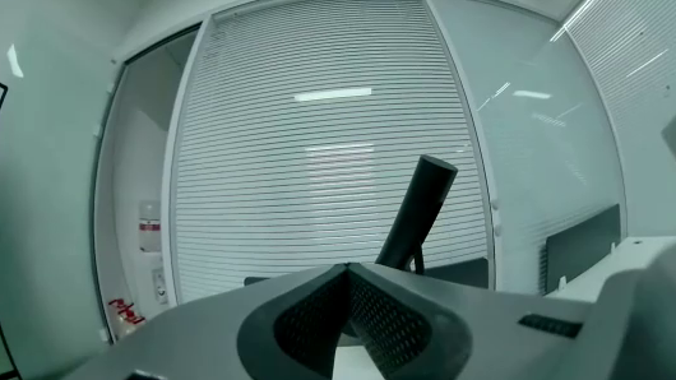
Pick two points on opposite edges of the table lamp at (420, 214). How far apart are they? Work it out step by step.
True span ≈ 4.6 cm
Endpoints: (399, 208), (436, 220)
Span in pixels = √((436 − 399)² + (220 − 208)²) = 39 px
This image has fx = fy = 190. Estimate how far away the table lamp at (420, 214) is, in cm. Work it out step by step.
Distance from the camera = focal length × true span ÷ span in pixels = 190 × 4.6 ÷ 39 = 22.4 cm
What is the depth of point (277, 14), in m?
0.80
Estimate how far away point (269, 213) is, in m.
0.61
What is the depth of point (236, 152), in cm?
65.7
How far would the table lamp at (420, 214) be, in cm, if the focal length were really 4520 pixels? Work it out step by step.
Distance from the camera = focal length × true span ÷ span in pixels = 4520 × 4.6 ÷ 39 = 533.1 cm
